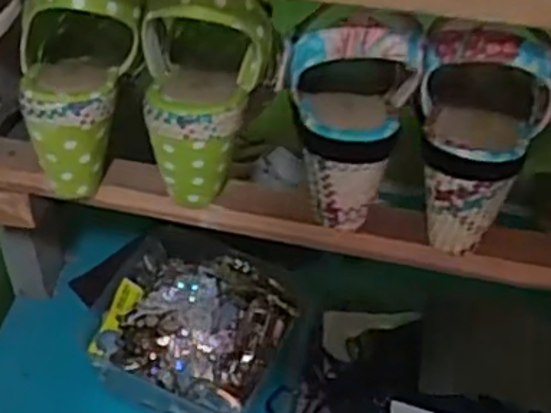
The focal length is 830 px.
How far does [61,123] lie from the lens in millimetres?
492

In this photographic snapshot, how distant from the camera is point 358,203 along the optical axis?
52.1 cm

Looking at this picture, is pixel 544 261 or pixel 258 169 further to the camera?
pixel 258 169

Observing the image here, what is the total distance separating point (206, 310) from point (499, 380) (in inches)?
10.41

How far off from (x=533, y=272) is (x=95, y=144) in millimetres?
287

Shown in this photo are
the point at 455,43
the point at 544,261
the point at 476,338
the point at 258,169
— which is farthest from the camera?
the point at 258,169

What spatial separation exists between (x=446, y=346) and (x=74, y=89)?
1.381 feet

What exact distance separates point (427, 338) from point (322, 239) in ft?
0.768

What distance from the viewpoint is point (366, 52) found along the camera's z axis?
1.538 feet

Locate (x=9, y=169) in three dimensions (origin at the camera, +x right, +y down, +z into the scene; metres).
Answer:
(-0.192, -0.027, 0.580)

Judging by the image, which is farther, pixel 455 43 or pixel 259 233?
pixel 259 233

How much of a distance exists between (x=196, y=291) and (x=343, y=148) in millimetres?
278

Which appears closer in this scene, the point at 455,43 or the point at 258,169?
the point at 455,43

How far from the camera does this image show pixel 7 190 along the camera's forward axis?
58.5 cm

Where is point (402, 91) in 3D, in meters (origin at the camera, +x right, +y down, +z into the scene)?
(0.075, -0.070, 0.515)

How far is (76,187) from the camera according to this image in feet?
1.788

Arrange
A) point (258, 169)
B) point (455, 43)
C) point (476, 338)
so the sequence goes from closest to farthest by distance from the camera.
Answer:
1. point (455, 43)
2. point (476, 338)
3. point (258, 169)

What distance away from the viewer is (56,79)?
517 millimetres

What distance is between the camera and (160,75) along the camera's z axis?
536 mm

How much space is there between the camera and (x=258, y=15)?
0.498 meters

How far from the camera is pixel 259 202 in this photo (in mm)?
565

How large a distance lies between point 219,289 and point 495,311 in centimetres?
24.1

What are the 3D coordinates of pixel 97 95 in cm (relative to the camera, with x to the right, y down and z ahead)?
(-10.9, -6.7, 49.2)
